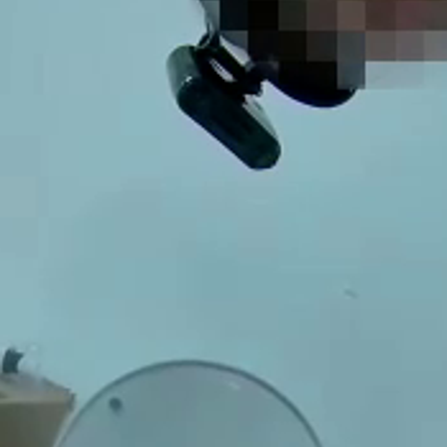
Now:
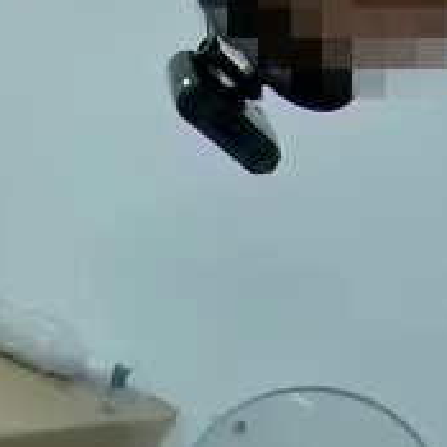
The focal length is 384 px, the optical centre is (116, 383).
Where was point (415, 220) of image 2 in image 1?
[308, 199]
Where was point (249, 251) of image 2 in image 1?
[142, 233]
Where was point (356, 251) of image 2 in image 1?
[248, 230]
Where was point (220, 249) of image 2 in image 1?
[115, 231]
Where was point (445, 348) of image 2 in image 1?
[338, 323]
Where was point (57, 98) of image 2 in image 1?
out of view
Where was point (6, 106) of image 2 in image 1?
out of view
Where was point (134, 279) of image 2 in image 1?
[31, 264]
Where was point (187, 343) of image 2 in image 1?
[82, 326]
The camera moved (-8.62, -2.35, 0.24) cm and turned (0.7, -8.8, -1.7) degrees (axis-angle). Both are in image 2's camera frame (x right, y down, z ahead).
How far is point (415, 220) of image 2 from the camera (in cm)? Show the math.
In image 1: (308, 199)
Lens distortion: too large to triangulate
Estimated depth ≈ 55.6 cm
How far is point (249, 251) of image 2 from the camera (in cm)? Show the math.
In image 1: (142, 233)
Lens distortion: too large to triangulate
Estimated depth ≈ 68.6 cm
